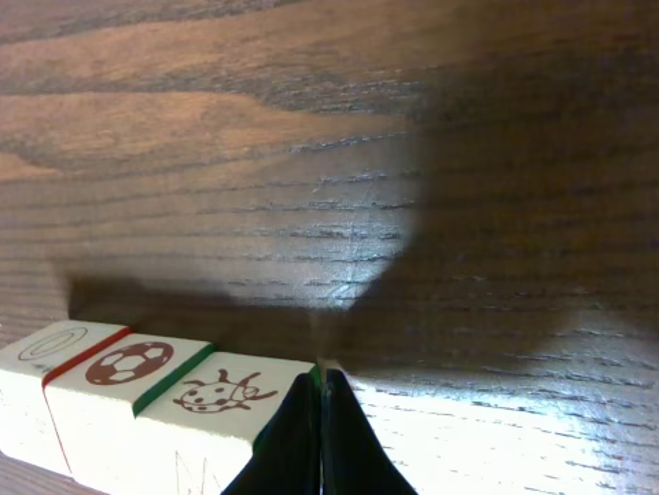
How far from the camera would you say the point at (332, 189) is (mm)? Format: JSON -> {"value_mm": 92}
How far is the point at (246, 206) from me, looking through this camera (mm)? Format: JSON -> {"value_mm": 101}
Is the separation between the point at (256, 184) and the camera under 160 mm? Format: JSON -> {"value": true}
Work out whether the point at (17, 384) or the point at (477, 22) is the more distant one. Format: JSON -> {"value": "point at (17, 384)"}
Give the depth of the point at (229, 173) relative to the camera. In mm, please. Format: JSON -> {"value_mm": 101}
